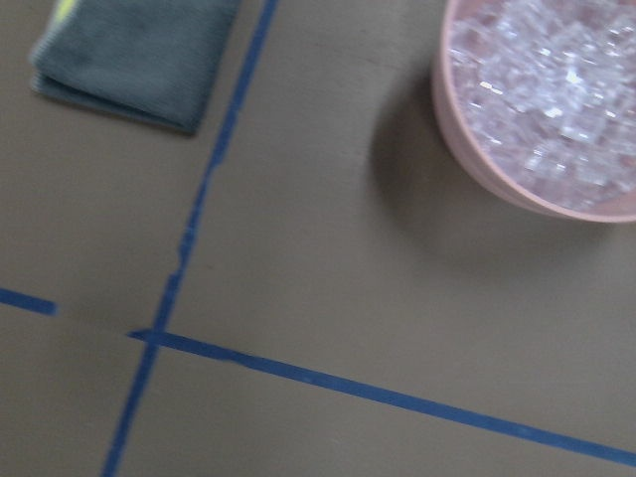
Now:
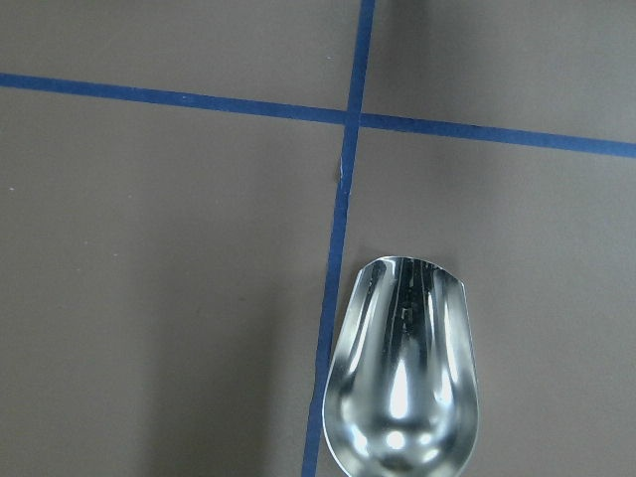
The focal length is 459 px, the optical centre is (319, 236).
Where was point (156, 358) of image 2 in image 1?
out of view
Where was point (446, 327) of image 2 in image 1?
out of view
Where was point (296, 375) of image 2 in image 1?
out of view
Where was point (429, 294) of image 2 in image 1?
out of view
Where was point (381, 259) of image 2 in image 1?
out of view
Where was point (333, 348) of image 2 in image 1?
out of view
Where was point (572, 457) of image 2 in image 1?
out of view
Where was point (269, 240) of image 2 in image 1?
out of view
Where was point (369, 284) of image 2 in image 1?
out of view
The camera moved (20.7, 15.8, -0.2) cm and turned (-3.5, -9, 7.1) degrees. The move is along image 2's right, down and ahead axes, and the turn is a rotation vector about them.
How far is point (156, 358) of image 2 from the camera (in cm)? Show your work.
In image 1: out of view, so can't triangulate
Depth ≈ 32.9 cm
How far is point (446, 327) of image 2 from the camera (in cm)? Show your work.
In image 1: out of view, so can't triangulate
Depth ≈ 31.1 cm
